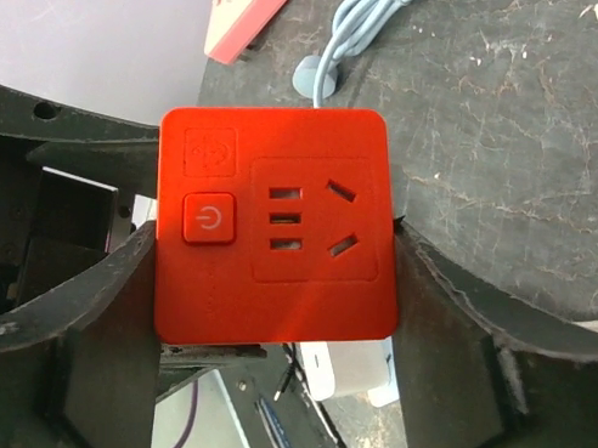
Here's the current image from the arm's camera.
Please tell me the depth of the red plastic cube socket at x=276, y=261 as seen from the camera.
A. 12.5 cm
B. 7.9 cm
A
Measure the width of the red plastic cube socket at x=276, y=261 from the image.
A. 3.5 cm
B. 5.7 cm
B
